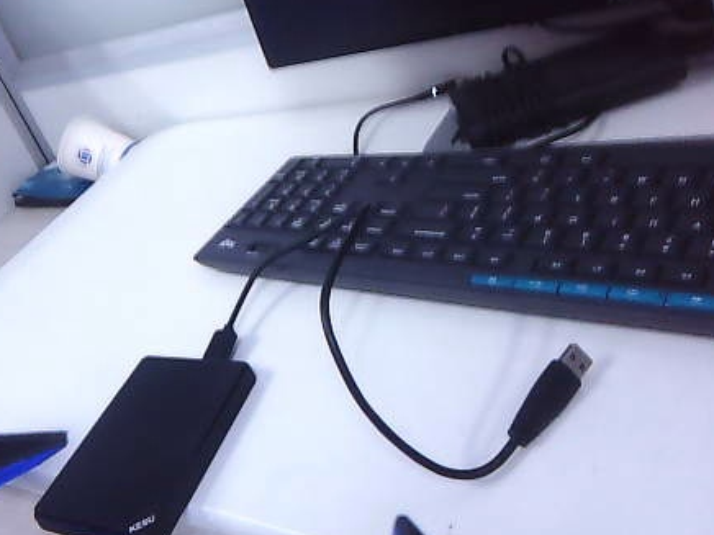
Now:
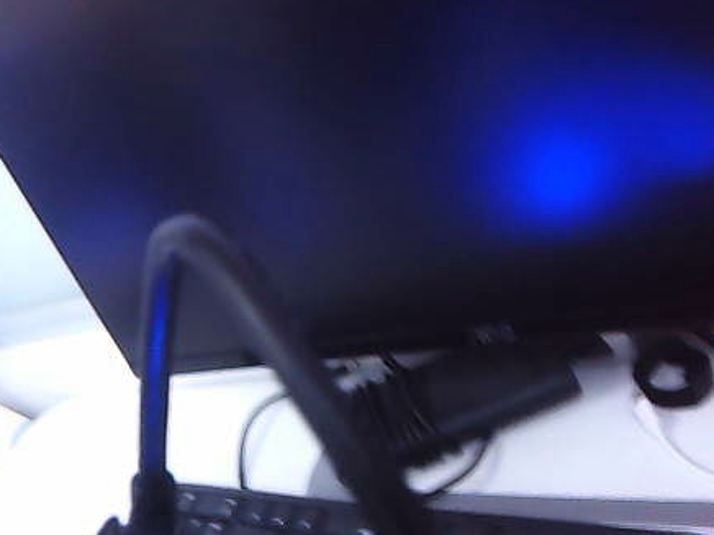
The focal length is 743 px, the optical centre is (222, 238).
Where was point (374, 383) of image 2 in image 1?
[493, 74]
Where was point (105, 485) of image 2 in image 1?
[224, 170]
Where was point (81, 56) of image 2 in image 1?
out of view
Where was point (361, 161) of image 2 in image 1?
out of view
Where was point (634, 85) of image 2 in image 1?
out of view
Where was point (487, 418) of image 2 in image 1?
[599, 94]
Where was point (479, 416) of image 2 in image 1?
[592, 92]
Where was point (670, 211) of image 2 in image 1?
out of view
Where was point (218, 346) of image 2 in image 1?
[358, 27]
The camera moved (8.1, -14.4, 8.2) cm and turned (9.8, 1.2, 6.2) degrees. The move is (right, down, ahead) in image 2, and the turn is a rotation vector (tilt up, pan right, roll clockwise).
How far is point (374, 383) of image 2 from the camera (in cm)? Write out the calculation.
In image 1: (493, 74)
Lens distortion: small
With the camera's turn undone = (493, 74) rotated by (-9.8, -1.2, -6.2) degrees = (457, 178)
Shift in y = 178 - 383 = -205 px
Pixels from centre = 178 - 238 = -60 px
Depth = (focal length × move down - pixels from centre × move ahead) / shift = (743 × (-14.4) - (-60) × 8.2) / (-205) = (-10699.2 - (-492)) / (-205) = -10207.2 / (-205) = 49.8 cm
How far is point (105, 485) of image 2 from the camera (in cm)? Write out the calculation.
In image 1: (224, 170)
Lens distortion: small
With the camera's turn undone = (224, 170) rotated by (-9.8, -1.2, -6.2) degrees = (208, 298)
Shift in y = 298 - 485 = -187 px
Pixels from centre = 298 - 238 = 60 px
Depth = (focal length × move down - pixels from centre × move ahead) / shift = (743 × (-14.4) - 60 × 8.2) / (-187) = (-10699.2 - 492) / (-187) = -11191.2 / (-187) = 59.8 cm
